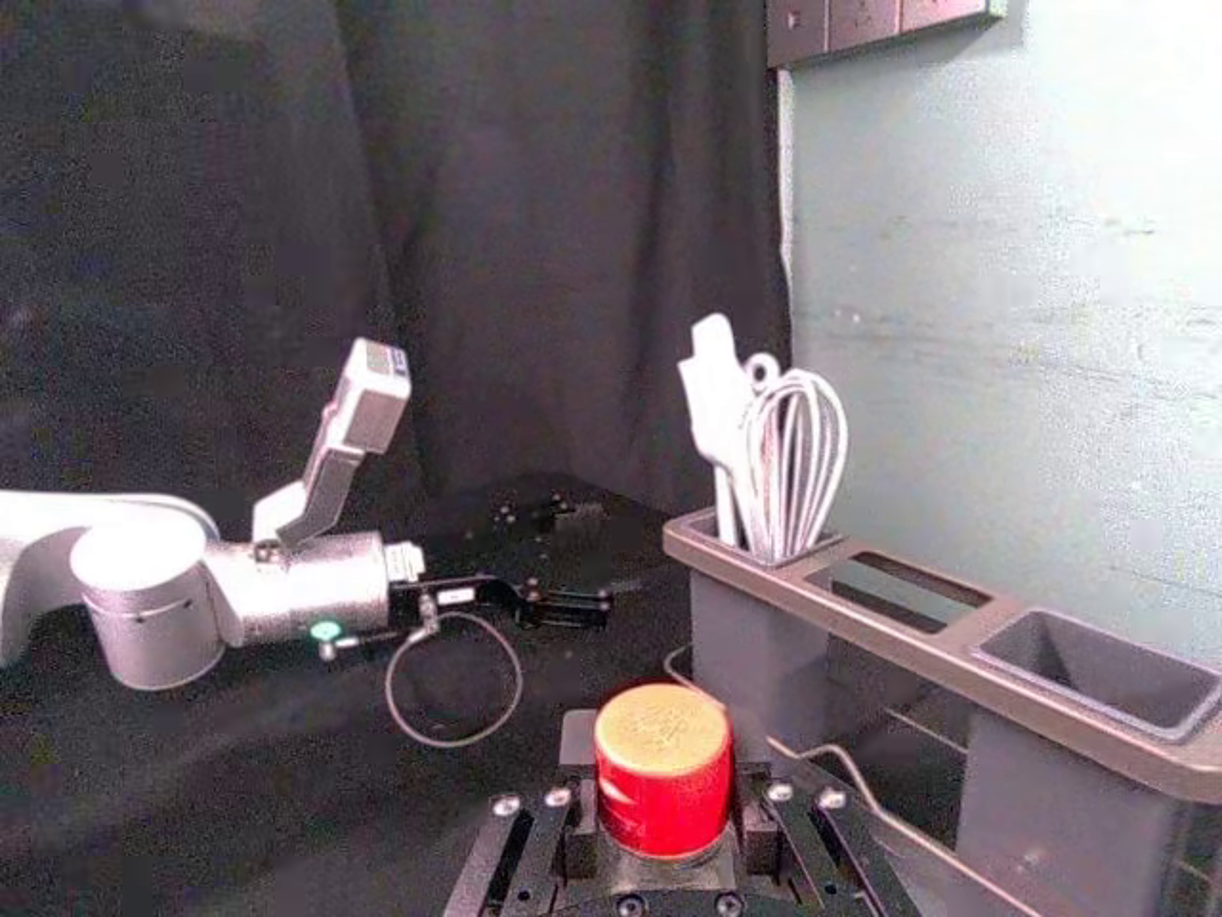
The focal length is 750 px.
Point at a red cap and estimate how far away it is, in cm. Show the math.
Location: (665, 770)
Opposite edges: (597, 775), (734, 766)
Size in pixels = sqrt((734 - 597)**2 + (775 - 766)**2) = 137 px
Physical size ~ 2.5 cm
Depth = focal length * physical size / size in pixels = 750 * 2.5 / 137 = 13.7 cm
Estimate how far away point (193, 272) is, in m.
0.729
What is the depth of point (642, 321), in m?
0.950
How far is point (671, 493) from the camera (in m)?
1.048
